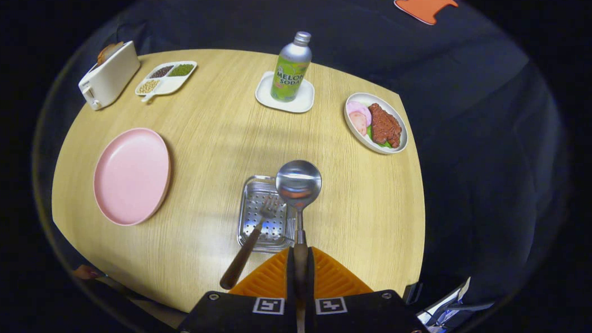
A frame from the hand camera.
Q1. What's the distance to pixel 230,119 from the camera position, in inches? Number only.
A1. 13.6

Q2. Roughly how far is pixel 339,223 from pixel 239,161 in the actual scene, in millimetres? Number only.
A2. 219

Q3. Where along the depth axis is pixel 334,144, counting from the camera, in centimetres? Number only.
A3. 36.9

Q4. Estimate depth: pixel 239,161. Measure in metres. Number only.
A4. 0.316

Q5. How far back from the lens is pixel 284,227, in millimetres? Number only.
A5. 271

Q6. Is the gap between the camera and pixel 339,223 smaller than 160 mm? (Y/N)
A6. N.

